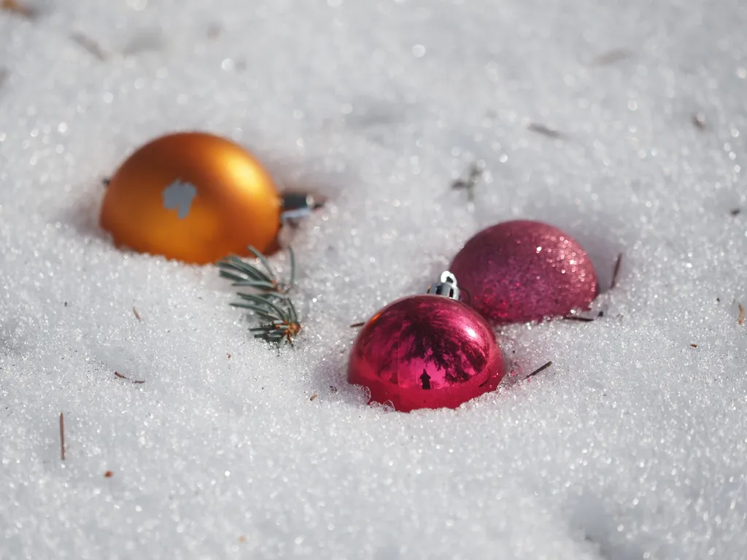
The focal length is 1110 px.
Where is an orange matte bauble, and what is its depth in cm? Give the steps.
Position in the image: (192, 199)
Edge pixels: (103, 197), (281, 204)
Apparent size = sqrt((281 - 103)**2 + (204 - 197)**2) = 178 px
Physical size ~ 6.1 cm
Distance = focal length * physical size / apparent size = 1110 * 6.1 / 178 = 38.0 cm
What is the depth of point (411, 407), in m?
0.33
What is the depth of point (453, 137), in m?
0.43
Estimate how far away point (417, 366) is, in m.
0.32
